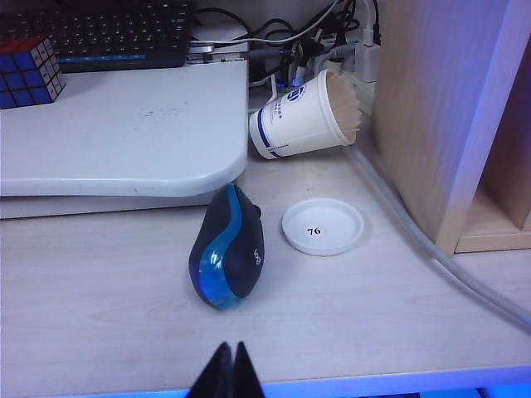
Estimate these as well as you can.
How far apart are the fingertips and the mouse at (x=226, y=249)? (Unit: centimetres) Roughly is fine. 15 centimetres.
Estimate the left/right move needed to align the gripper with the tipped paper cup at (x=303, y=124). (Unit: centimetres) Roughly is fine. 3 centimetres right.
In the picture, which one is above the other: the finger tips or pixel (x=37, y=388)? The finger tips.
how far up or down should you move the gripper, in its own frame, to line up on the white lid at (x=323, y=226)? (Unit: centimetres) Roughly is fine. 11 centimetres down.
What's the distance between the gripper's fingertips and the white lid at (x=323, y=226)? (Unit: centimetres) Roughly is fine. 23 centimetres.
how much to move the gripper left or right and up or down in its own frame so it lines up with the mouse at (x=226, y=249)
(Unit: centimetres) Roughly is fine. 2 centimetres left; 7 centimetres down.
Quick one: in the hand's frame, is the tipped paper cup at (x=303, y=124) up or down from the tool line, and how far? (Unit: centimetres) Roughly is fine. 5 centimetres down.
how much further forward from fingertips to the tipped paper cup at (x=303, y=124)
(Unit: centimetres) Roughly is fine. 28 centimetres.
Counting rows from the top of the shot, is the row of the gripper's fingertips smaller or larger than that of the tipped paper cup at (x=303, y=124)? Larger.
